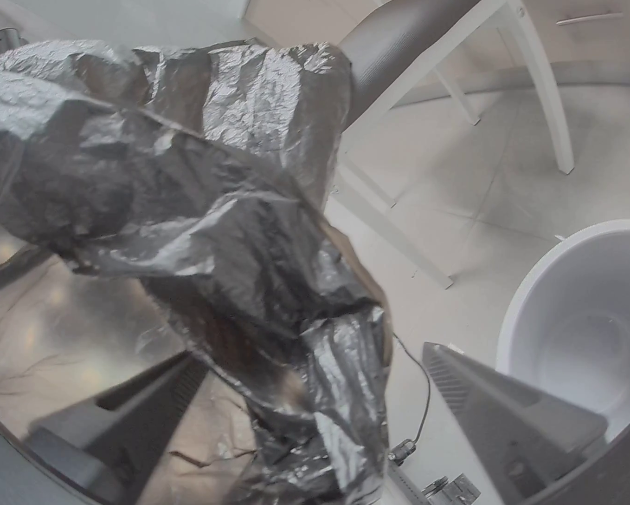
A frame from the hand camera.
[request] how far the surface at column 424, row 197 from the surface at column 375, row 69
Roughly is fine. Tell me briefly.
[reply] Close to 0.51 m.
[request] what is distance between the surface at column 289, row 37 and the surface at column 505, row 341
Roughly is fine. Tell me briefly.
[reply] Looks like 1.13 m.
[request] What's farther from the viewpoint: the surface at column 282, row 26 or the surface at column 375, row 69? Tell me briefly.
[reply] The surface at column 282, row 26, by depth.
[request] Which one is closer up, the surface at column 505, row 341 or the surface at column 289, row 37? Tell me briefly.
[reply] The surface at column 505, row 341, I think.
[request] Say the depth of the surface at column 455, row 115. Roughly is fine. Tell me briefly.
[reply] About 0.65 m.
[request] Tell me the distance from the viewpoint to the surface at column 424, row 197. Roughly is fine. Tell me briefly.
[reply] Roughly 0.65 m from the viewpoint.
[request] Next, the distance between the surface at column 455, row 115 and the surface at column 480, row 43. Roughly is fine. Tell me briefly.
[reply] Just about 0.27 m.
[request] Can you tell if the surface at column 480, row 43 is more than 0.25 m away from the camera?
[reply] Yes.
